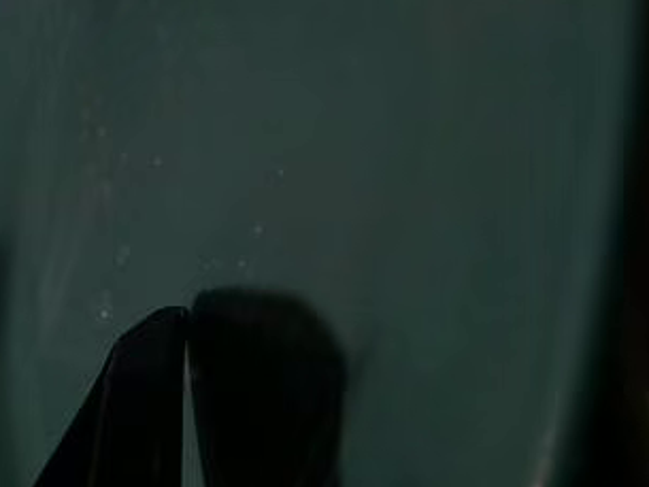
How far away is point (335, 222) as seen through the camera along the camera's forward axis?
0.098 metres

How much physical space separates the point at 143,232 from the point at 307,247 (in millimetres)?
51

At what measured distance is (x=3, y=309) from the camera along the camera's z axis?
19.1cm

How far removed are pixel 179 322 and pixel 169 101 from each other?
4.4 centimetres

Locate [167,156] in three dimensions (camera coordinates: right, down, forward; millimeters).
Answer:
(-26, -15, 141)

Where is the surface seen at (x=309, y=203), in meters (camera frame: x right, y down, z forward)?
(-0.002, -0.005, 0.104)

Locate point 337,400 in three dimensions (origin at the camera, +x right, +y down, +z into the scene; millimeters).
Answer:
(1, 14, 78)

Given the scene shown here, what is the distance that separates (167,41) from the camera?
146mm

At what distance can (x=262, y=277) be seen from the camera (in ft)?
0.353

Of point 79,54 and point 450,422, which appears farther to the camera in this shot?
point 79,54

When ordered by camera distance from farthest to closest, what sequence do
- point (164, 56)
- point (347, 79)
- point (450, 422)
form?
point (164, 56) > point (347, 79) > point (450, 422)

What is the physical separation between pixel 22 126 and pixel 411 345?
157mm

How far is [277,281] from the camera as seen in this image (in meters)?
0.104

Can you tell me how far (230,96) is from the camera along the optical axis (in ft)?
0.412

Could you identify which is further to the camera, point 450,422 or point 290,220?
point 290,220

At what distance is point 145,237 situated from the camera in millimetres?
142

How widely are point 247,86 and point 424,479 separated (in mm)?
69

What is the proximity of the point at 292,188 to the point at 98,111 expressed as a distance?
0.249ft

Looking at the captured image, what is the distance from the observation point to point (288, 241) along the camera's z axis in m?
0.106

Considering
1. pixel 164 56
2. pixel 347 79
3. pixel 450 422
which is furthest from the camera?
pixel 164 56

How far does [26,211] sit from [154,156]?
0.207ft

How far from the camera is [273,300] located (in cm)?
10.2
